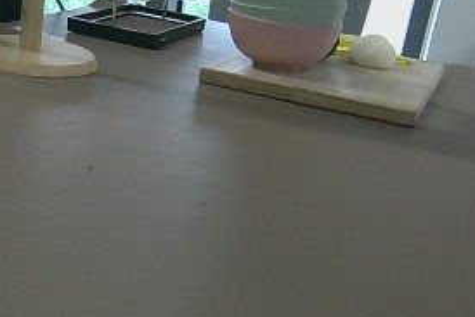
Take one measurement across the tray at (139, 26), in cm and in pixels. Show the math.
True span ≈ 16.3 cm
Edge pixels: (77, 15), (192, 35)
Span in pixels = sqrt((192 - 77)^2 + (35 - 15)^2) = 117 px
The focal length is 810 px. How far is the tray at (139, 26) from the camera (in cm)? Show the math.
Distance from the camera = focal length * true span / span in pixels = 810 * 16.3 / 117 = 112.8 cm
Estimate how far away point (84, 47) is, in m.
1.002
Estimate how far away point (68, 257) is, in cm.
46.2
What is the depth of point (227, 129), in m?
0.742
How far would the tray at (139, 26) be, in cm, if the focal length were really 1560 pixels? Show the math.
Distance from the camera = focal length * true span / span in pixels = 1560 * 16.3 / 117 = 217.3 cm
